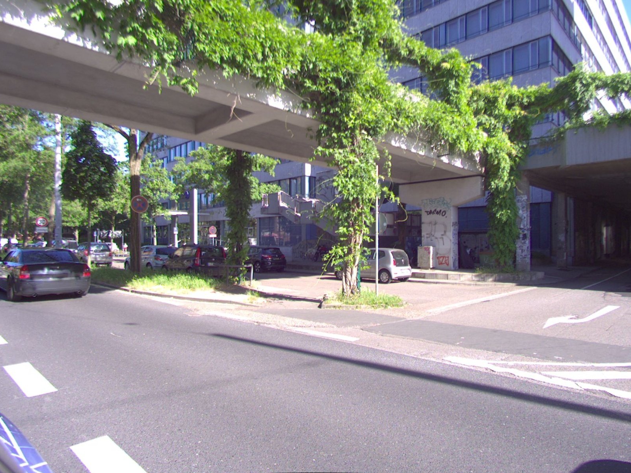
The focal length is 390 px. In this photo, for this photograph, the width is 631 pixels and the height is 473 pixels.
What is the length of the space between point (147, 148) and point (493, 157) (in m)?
14.8

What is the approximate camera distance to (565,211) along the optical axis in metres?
23.9

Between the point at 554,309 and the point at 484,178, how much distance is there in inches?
381

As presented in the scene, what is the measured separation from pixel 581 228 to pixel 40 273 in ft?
104

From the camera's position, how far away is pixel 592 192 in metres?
27.1

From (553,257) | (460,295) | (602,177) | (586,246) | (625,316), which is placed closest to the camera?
(625,316)

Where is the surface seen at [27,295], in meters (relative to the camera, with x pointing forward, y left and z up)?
(9.80, 7.14, -1.41)

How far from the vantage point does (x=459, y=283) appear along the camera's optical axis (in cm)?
1644

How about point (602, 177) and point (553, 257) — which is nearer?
point (602, 177)

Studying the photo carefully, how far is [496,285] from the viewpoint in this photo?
1626cm

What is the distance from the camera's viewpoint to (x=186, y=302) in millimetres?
10761

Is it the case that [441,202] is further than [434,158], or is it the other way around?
[441,202]

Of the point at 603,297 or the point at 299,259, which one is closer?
the point at 603,297

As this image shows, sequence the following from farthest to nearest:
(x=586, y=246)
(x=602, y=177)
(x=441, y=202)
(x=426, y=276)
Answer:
1. (x=586, y=246)
2. (x=602, y=177)
3. (x=441, y=202)
4. (x=426, y=276)

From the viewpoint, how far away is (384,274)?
16.5m

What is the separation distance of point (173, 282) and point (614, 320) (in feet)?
39.9

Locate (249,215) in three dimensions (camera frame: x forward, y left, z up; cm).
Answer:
(1395, 232, 74)

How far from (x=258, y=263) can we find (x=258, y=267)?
8.6 inches

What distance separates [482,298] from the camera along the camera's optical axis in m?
12.2

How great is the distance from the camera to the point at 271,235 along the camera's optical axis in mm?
42773

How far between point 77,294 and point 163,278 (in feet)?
10.5

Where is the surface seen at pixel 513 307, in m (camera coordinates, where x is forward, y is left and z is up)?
(10.18, -5.13, -1.78)

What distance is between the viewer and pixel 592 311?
9.56 metres
